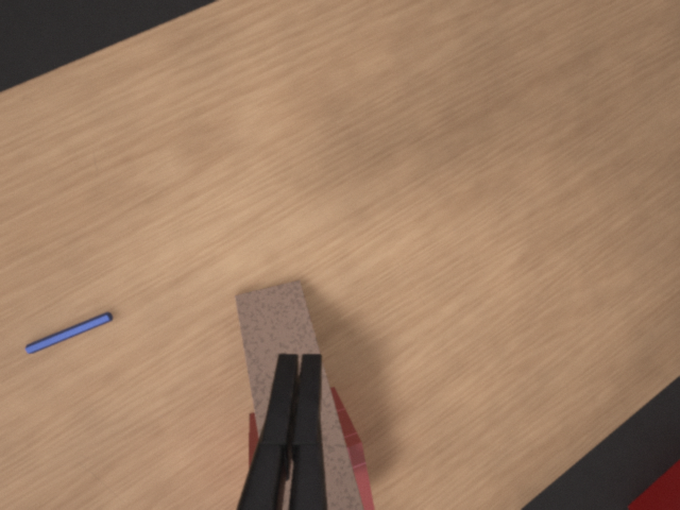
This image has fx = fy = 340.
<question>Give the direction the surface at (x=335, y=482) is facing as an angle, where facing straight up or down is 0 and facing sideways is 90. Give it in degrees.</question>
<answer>38 degrees</answer>
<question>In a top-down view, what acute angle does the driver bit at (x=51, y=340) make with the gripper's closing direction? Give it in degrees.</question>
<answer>23 degrees</answer>
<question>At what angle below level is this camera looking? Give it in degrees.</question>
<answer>74 degrees</answer>
